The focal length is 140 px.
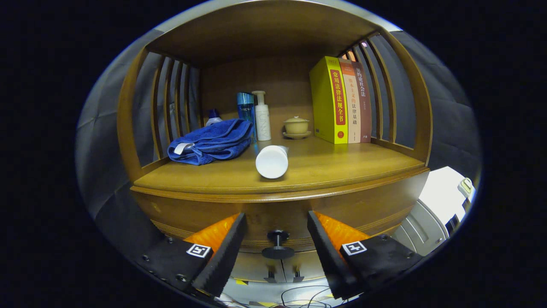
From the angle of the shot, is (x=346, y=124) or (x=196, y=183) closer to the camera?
(x=196, y=183)

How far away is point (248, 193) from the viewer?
0.148 m

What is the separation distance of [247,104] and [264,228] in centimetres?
37.3

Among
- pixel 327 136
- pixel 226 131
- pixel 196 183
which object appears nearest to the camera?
pixel 196 183

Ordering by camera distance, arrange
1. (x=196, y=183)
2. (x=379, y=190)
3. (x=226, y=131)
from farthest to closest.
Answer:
1. (x=226, y=131)
2. (x=196, y=183)
3. (x=379, y=190)

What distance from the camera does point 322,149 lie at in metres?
0.282

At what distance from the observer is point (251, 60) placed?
379 mm

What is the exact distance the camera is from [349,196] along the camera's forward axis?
135 millimetres

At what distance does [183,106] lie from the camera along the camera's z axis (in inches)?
12.89

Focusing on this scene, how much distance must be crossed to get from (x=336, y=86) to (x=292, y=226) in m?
0.342

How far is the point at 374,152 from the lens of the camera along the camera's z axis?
235 mm

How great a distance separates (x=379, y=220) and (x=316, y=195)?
0.132m

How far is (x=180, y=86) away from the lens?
28.3cm

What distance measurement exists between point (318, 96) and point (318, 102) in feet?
0.066

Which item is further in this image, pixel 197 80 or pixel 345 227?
pixel 197 80

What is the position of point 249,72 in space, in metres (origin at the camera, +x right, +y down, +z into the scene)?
(-0.098, -0.350, 0.397)

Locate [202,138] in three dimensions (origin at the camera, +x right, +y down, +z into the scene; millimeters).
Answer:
(-145, -47, 242)

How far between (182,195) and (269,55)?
21.44 inches

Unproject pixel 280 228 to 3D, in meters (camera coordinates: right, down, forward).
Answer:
(0.003, 0.092, 0.147)

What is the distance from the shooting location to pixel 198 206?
0.139 meters

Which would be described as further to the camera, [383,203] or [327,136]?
[327,136]

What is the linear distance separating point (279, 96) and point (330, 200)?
16.48 inches

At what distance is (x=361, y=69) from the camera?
252 millimetres
